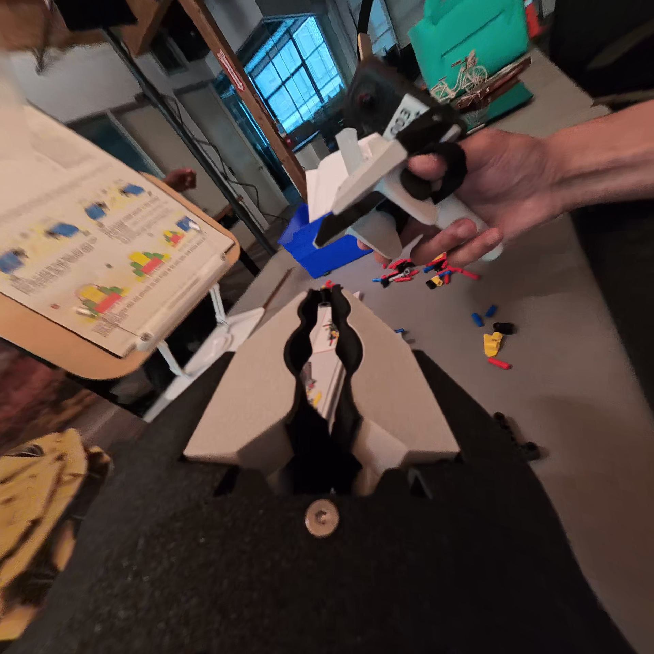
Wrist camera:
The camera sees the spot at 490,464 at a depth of 62 mm.
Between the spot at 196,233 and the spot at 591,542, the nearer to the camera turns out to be the spot at 591,542.
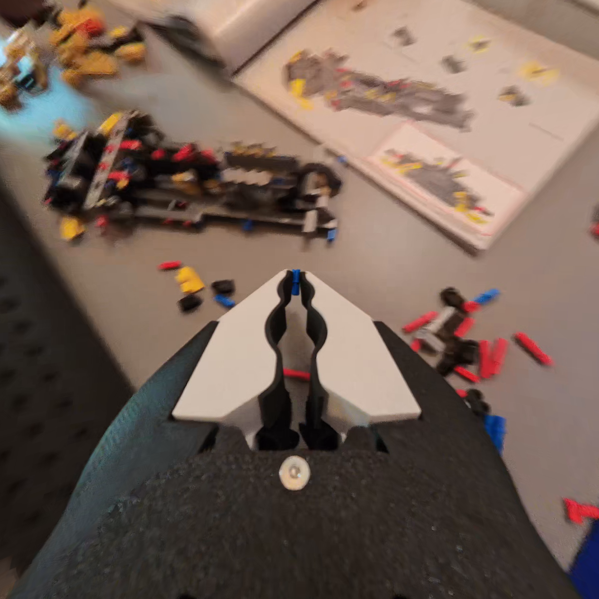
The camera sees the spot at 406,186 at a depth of 192 mm.
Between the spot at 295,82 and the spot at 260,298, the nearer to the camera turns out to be the spot at 260,298.
